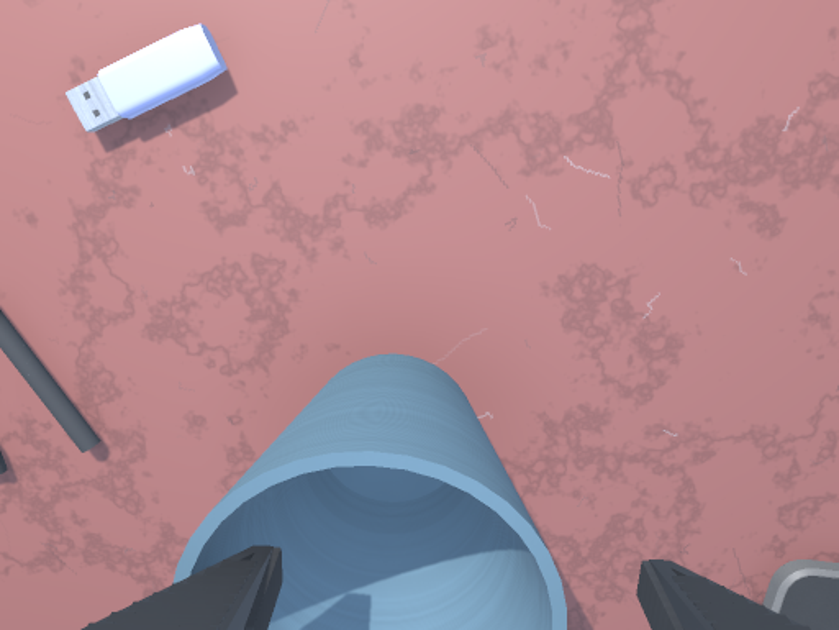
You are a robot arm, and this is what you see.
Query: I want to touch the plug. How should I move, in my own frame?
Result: 9 cm left; 10 cm up; 8 cm forward
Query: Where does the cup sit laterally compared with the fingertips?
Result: 2 cm left
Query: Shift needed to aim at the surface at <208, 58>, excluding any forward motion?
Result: 7 cm left; 11 cm up
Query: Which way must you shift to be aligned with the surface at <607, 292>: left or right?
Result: Right
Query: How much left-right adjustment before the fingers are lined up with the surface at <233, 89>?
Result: 7 cm left
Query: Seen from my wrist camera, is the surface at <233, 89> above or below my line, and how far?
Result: 10 cm up
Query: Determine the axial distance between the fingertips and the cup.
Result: ~7 cm
